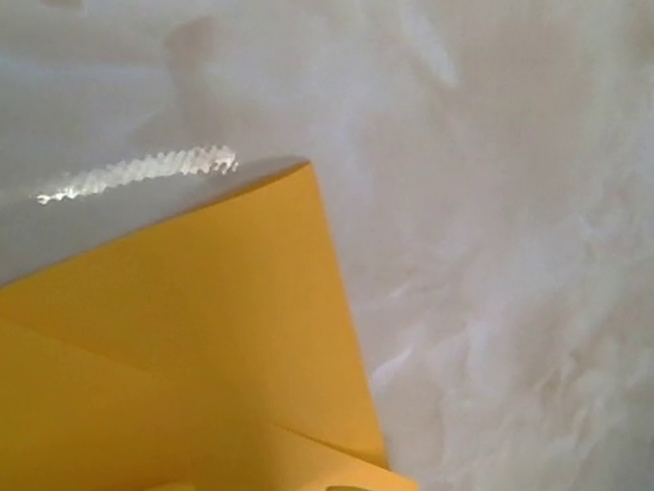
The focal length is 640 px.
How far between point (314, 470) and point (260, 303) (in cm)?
3.1

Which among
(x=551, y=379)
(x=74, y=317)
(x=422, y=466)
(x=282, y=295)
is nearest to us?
(x=74, y=317)

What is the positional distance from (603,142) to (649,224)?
3.5 cm

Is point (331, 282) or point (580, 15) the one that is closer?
point (331, 282)

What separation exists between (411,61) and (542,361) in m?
0.078

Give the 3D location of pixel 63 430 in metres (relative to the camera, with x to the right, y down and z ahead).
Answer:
(-0.033, 0.023, 0.074)

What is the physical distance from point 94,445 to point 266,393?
27 millimetres

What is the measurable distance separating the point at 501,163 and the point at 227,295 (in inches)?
2.69

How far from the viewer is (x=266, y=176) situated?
3.67 inches

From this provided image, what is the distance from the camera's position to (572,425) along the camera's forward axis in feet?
0.539

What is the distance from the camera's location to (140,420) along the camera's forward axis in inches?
3.19

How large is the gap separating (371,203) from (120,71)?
48 mm

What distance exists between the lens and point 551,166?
143 millimetres

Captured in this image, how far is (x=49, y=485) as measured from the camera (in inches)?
2.91

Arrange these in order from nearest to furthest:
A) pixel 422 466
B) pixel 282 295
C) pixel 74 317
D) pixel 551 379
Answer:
pixel 74 317
pixel 282 295
pixel 422 466
pixel 551 379

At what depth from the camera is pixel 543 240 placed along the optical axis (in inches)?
5.69

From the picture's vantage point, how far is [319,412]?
0.102 metres

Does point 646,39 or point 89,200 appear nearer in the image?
point 89,200

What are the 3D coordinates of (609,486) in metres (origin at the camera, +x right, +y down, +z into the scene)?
(0.079, 0.068, 0.183)

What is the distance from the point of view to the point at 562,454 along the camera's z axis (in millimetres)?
163

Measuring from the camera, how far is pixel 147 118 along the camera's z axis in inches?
3.15

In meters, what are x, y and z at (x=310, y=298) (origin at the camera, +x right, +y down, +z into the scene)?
(-0.003, 0.008, 0.099)

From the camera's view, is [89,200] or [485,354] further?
[485,354]
